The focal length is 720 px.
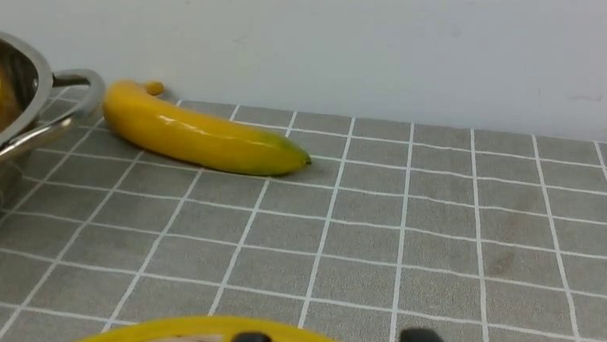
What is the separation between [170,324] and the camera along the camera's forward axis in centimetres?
36.1

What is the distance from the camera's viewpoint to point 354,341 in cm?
36.6

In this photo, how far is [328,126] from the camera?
57.8cm

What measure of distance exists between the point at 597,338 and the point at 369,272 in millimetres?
127

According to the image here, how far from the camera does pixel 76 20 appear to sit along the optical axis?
0.596 meters

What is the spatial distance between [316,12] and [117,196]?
8.14 inches

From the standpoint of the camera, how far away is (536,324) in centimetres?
38.1

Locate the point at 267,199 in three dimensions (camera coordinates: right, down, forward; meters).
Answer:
(-0.024, 0.019, 0.482)

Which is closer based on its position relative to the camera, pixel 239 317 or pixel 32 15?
pixel 239 317

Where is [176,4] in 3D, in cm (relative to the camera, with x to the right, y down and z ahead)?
(-10.0, -13.1, 57.2)

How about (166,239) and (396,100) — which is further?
(396,100)

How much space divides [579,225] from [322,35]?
0.239 meters

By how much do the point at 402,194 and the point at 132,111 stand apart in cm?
20.1

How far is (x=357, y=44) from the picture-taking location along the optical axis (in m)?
0.565

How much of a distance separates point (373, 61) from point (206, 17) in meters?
0.137

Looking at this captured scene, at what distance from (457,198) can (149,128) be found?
22.1 cm

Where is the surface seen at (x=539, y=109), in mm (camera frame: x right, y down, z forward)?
(186, -48, 568)

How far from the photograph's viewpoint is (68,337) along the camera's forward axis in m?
0.367

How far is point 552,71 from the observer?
54.9 cm

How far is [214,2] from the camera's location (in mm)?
566
